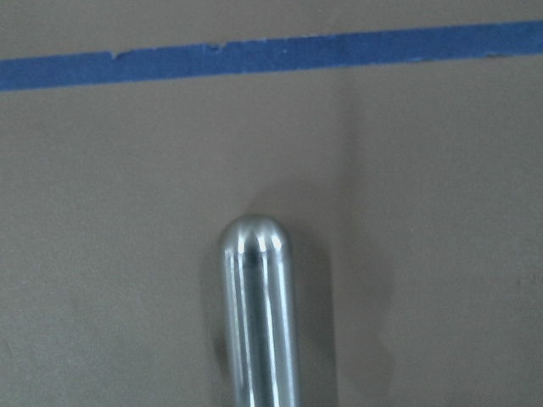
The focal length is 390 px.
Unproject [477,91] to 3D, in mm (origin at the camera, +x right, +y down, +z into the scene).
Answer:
(66, -37, 127)

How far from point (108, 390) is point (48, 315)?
0.039 metres

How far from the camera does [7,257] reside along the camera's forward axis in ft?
0.483

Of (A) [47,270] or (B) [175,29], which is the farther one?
(A) [47,270]

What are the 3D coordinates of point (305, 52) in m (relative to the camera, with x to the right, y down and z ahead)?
(0.011, -0.049, 0.125)

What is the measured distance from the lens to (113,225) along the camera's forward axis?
0.467 ft

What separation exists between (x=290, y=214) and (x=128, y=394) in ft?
0.332

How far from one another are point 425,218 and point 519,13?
0.070m

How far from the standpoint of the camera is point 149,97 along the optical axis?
130 mm

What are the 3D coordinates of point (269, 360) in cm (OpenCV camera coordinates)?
(-0.1, 5.1, 13.0)

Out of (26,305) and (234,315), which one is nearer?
(234,315)

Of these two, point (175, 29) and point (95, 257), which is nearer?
point (175, 29)

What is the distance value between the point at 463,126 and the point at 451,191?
0.072 ft

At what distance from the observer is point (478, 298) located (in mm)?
145

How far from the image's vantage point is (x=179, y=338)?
0.504 ft

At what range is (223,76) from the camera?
128 millimetres

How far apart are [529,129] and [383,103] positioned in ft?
0.161

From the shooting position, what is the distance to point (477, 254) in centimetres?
14.1

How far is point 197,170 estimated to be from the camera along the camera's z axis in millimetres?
136

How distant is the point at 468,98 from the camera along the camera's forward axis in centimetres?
12.7

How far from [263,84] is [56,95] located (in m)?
0.069
